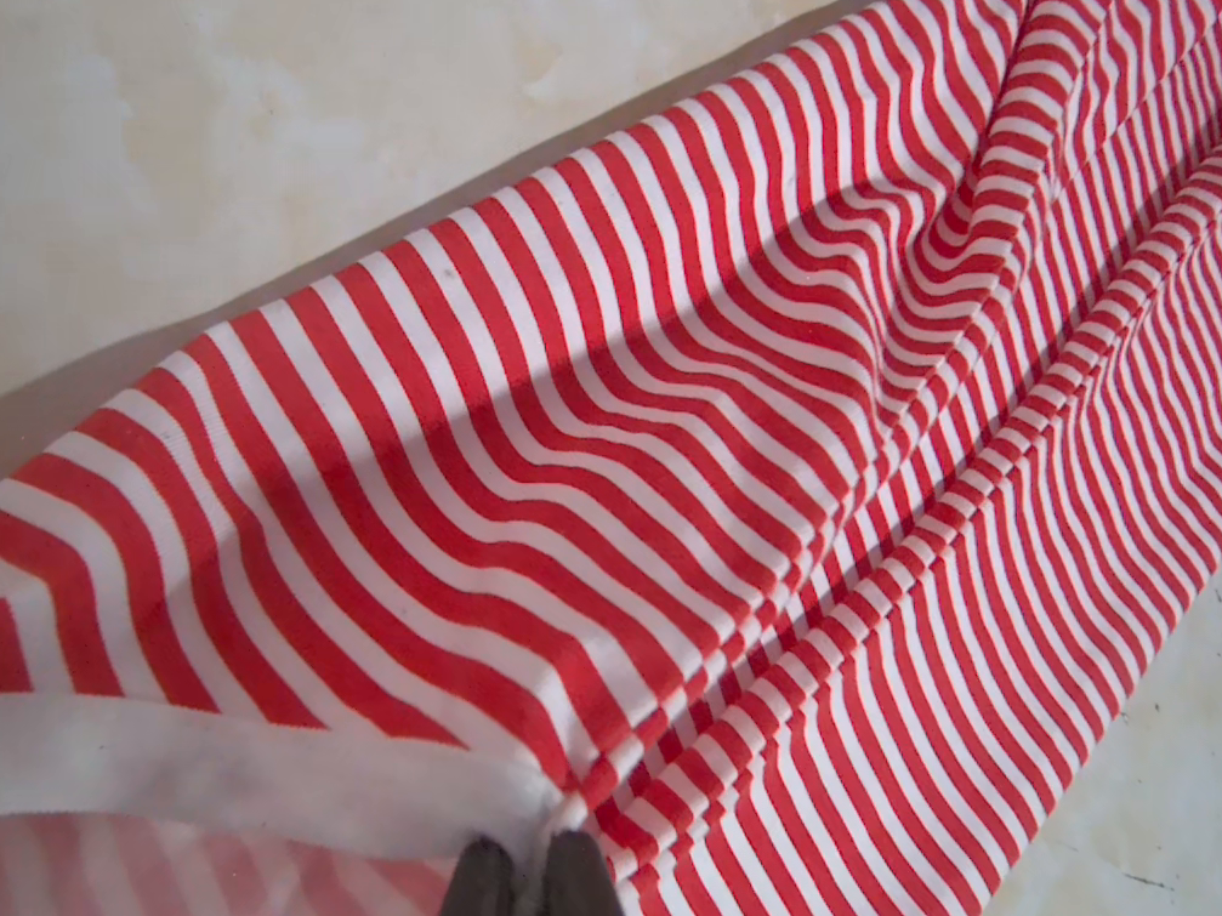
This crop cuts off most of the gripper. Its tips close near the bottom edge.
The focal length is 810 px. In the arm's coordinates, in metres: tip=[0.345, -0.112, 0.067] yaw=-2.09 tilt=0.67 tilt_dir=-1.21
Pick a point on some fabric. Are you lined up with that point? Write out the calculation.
Fabric: at (699, 517)
Going straight down, the gripper lands at: (516, 900)
Gap right in the image: about 0.061 m
Gap up in the image: about 0.038 m
Image right, in the arm's axes = (cos(yaw), sin(yaw)) = (cos(-2.09), sin(-2.09)) = (-0.496, -0.868)
Image up, in the arm's axes = (-sin(yaw), cos(yaw)) = (0.868, -0.496)
Move = gap right * image right + gap up * image up = 0.061 * (-0.496, -0.868) + 0.038 * (0.868, -0.496) = (0.003, -0.072) m
Target = tip + move = (0.345, -0.112) + (0.003, -0.072) = (0.348, -0.184) m
Length of the move = sqrt(0.003^2 + (-0.072)^2) = 0.072 m
Lined up (within 0.02 m)? 0.072 >= 0.02, so no
